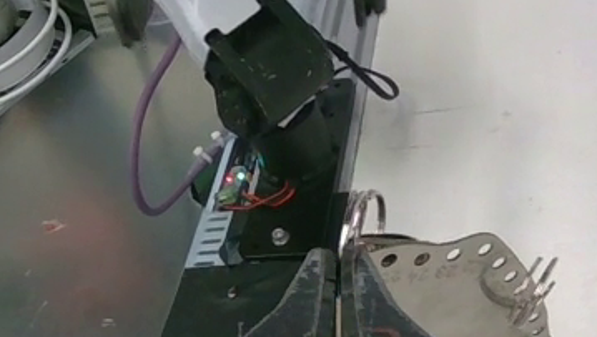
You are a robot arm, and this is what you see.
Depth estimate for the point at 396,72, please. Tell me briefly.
It's roughly 65.7 cm from the lens.
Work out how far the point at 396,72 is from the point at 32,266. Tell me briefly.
Somewhere around 36.2 cm.
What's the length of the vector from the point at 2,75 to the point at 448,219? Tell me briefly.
50.7 cm or so.
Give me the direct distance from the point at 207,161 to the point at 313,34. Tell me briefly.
They're about 18.6 cm apart.
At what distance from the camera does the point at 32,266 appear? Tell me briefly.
The point at 32,266 sits about 62.9 cm away.
